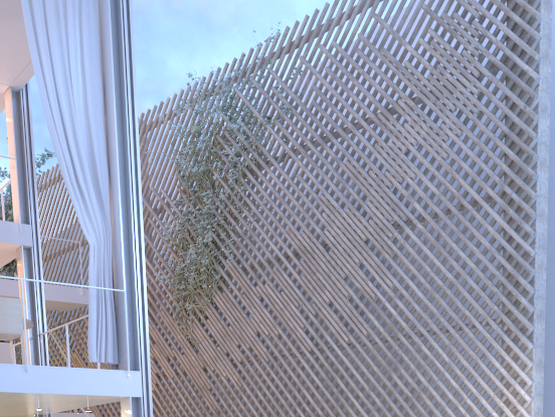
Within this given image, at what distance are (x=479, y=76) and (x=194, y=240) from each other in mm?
3136

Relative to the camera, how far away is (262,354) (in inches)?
288

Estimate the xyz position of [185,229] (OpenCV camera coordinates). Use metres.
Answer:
(-0.83, 0.18, 8.24)

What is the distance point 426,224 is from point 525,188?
2.74 ft

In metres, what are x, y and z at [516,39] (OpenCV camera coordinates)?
(1.47, -0.94, 5.98)

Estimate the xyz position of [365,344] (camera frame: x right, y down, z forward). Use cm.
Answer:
(67, 95, 661)

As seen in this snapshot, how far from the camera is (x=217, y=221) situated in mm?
8076

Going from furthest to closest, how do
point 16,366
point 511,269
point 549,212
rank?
point 549,212 > point 511,269 > point 16,366

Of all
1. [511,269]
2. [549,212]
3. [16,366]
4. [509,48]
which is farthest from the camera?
[549,212]

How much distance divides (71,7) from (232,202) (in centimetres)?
232

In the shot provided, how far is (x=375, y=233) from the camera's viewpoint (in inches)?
259

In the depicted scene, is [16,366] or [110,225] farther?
[110,225]

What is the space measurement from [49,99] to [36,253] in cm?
190

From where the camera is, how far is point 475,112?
6.11 meters

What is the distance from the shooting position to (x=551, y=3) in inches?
240

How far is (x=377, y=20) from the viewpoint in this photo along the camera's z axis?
6946mm

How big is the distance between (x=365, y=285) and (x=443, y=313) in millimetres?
747

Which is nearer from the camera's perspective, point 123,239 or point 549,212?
point 123,239

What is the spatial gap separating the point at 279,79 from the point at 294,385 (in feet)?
7.71

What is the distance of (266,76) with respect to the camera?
312 inches

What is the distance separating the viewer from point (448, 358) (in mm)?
5843

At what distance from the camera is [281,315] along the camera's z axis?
7.24 metres

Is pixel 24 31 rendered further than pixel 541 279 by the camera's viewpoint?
Yes
